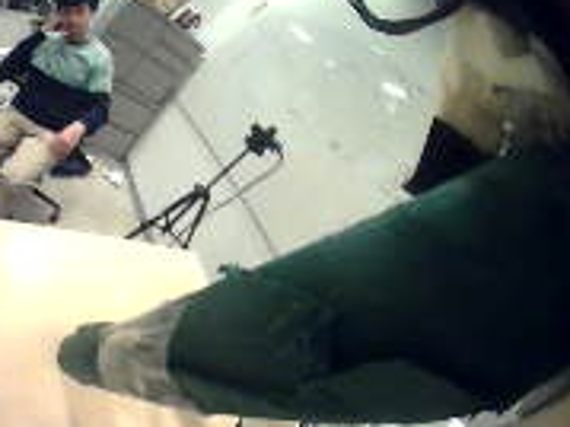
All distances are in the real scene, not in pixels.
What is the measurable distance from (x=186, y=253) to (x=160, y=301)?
294 millimetres

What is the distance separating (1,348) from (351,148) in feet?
4.580

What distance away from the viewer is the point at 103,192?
5.174 ft

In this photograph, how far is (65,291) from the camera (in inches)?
12.62

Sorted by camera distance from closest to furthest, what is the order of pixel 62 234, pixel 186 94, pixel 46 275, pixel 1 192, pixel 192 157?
pixel 46 275
pixel 62 234
pixel 1 192
pixel 192 157
pixel 186 94

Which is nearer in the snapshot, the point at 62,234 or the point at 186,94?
the point at 62,234

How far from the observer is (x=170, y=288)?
638mm

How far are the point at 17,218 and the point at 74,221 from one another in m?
0.389

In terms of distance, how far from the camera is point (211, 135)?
1625 millimetres

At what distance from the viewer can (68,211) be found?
1.137 m

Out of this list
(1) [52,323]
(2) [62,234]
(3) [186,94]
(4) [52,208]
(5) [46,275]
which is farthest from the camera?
(3) [186,94]

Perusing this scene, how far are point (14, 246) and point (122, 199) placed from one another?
1715mm

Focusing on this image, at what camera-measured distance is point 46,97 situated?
70.2cm

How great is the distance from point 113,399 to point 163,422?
0.454 ft

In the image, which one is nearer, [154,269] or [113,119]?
[154,269]

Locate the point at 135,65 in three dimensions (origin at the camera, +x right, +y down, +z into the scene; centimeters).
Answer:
(-101.6, -127.4, 156.0)

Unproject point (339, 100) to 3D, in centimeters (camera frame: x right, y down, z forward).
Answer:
(31.4, -58.7, 129.1)

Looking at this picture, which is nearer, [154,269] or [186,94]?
[154,269]

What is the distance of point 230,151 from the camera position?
151.9 cm

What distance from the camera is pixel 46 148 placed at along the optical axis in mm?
637

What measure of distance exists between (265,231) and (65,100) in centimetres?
119.0

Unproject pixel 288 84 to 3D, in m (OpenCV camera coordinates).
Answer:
(0.071, -0.774, 1.456)

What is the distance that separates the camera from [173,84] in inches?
74.40
